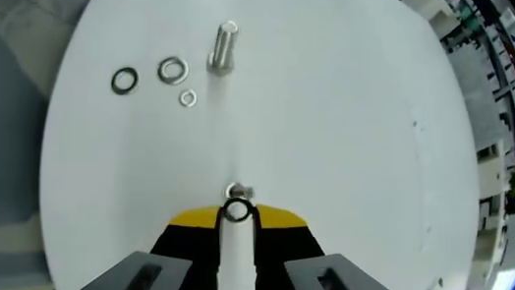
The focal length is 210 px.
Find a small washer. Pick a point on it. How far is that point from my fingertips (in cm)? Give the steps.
Where the fingertips would meet: pixel (237, 210), depth: about 12.5 cm
Small washer: pixel (168, 79), depth: about 22.5 cm
Forward = object depth - fingertip depth = 22.5 - 12.5 = 10.0 cm
Right of the fingertips: about -7.5 cm
Down from the fingertips: about -10.3 cm
Distance = sqrt(forward^2 + right^2 + down^2) = sqrt(10.0^2 + (-7.5)^2 + (-10.3)^2) = 16.2 cm
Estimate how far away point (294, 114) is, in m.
0.24
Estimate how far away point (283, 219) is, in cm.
8.7
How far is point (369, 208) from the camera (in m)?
0.21
